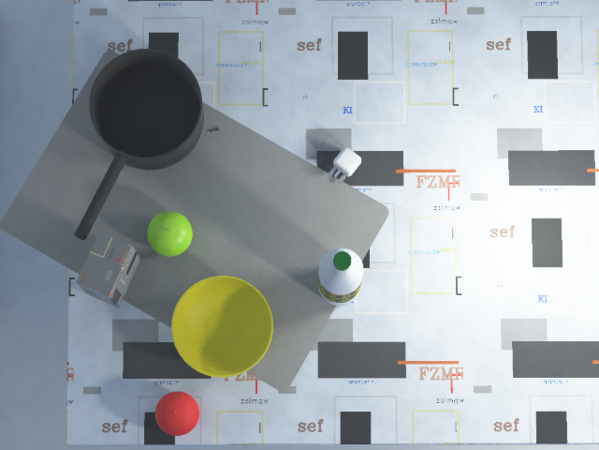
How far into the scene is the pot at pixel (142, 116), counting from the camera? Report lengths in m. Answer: Estimated at 3.38 metres.
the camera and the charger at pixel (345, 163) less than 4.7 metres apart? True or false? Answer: True.
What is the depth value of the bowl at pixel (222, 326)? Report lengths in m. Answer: I'd estimate 3.32 metres.
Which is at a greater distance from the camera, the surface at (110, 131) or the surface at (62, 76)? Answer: The surface at (62, 76) is the more distant one.
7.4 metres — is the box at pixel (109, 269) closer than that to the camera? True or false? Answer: True.
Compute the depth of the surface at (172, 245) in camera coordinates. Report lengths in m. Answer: 3.28 metres.
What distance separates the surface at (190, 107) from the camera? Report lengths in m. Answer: 3.38 metres or so.
